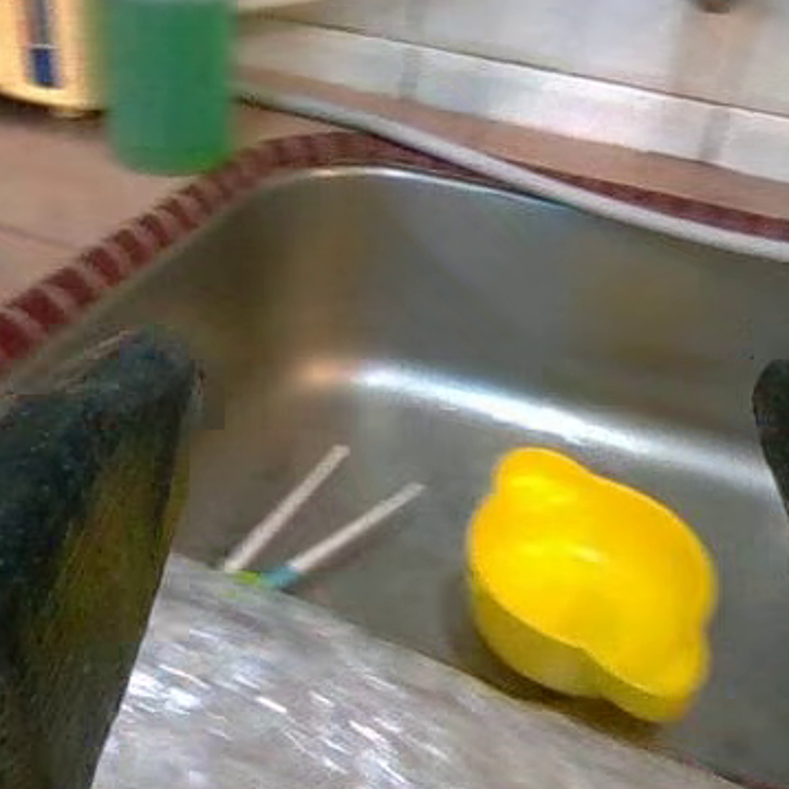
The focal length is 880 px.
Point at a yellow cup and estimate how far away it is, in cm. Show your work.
Pixel: (591, 578)
Opposite edges: (468, 528), (710, 649)
Size in pixels = sqrt((710 - 468)^2 + (649 - 528)^2) = 271 px
Actual size: about 11.1 cm
Distance from the camera = focal length * actual size / size in pixels = 880 * 11.1 / 271 = 36.0 cm
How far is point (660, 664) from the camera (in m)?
0.351
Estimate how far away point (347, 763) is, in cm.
16.2
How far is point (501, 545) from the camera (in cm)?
40.0
